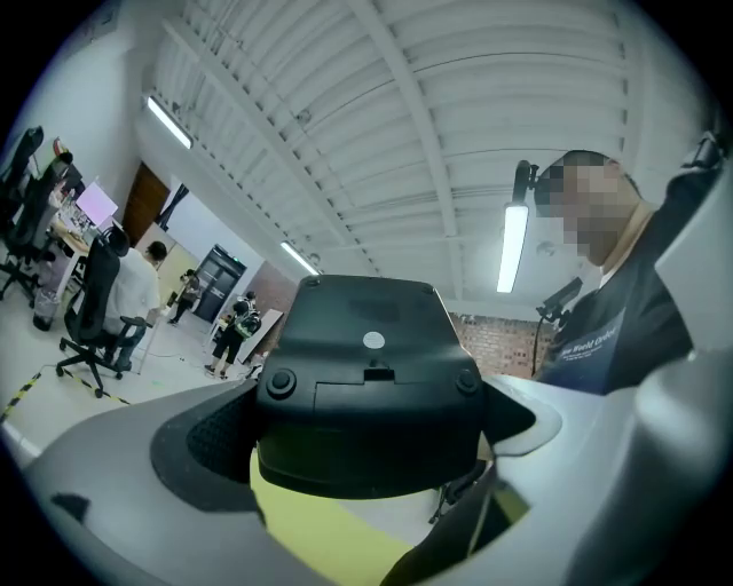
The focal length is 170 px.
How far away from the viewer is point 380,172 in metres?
1.570

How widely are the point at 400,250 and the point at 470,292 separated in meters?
1.347

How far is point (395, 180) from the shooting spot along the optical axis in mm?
1593

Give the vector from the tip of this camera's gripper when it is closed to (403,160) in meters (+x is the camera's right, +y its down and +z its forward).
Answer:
(0.304, -1.332, 1.278)

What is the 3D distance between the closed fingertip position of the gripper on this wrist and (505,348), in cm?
268.2

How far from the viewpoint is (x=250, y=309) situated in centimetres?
252.0

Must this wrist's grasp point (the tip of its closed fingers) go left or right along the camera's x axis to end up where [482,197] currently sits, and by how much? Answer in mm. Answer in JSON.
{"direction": "right", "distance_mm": 1083}

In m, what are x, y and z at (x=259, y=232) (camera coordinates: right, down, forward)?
(-2.280, -1.276, 3.079)

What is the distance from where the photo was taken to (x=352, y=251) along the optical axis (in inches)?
105.66

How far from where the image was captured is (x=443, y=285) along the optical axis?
2.852 metres

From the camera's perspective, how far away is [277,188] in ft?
7.123

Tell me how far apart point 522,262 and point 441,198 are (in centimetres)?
141.9

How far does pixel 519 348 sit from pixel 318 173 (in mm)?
3418

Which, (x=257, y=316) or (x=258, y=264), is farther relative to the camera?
(x=258, y=264)

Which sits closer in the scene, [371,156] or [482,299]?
[371,156]

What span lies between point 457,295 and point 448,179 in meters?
1.778

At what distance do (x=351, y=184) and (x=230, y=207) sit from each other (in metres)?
2.584

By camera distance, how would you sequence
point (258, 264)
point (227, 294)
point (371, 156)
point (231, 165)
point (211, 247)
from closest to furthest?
point (371, 156) → point (231, 165) → point (211, 247) → point (227, 294) → point (258, 264)

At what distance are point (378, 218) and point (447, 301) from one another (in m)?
1.706

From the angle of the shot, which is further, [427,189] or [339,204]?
[339,204]

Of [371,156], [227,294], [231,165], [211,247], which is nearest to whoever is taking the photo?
[371,156]

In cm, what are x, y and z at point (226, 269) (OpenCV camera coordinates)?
(-651.6, -115.4, 643.9)

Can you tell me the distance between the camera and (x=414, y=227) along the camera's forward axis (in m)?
2.053

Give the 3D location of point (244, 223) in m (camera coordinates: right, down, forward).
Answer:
(-2.519, -1.428, 2.865)

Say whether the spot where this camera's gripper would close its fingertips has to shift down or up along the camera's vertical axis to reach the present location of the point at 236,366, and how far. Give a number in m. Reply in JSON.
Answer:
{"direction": "down", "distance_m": 1.584}

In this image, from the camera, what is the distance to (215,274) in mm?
6095

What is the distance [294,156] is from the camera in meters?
1.626
